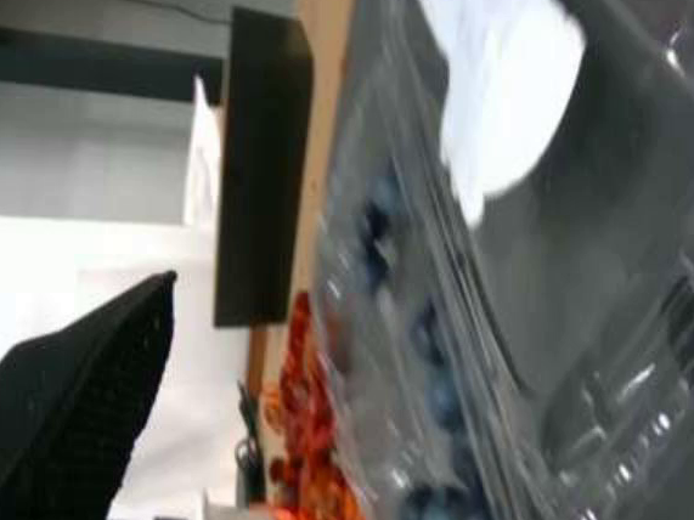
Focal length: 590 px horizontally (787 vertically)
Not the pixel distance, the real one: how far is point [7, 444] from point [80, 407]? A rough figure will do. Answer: 1 centimeter
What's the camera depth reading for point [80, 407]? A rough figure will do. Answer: 8 centimeters
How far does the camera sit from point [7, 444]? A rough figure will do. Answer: 7 centimeters
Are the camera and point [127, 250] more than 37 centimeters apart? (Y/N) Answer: Y
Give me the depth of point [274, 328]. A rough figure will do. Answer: 71 centimeters
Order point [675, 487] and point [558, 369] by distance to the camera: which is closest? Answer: point [675, 487]
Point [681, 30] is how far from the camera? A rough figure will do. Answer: 14 centimeters
